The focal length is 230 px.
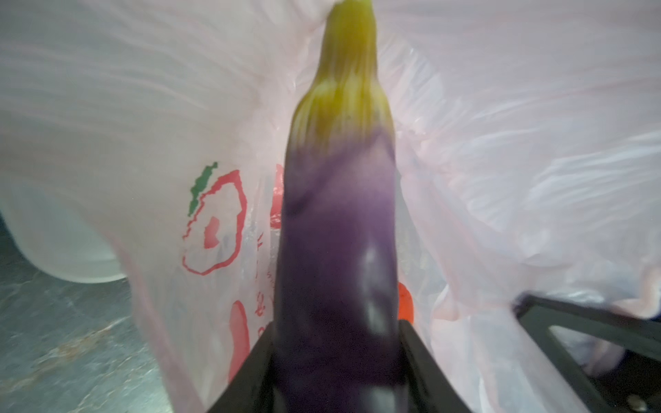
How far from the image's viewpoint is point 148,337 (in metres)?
0.153

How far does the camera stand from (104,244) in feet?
0.474

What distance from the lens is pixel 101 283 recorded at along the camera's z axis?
0.469 feet

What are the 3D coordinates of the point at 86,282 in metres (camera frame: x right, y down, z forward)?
(-0.148, 0.044, 0.138)

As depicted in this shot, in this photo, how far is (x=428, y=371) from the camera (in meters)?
0.067

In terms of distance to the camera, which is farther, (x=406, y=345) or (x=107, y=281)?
(x=107, y=281)

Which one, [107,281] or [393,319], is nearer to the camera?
[393,319]

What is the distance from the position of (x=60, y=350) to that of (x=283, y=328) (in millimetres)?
159

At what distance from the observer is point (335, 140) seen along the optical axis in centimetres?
6.9

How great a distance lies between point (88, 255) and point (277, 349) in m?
0.150

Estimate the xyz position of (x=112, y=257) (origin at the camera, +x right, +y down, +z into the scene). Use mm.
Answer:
(-140, 32, 146)

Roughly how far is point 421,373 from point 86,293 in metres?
0.187

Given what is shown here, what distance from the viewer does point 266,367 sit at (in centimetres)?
6.9

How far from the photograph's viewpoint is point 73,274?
0.135m

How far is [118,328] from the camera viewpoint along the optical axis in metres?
0.146

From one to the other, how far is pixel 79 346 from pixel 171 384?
58 mm

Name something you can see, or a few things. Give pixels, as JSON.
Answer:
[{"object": "dark purple eggplant", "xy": [338, 214]}, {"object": "pink plastic bag", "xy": [107, 107]}]
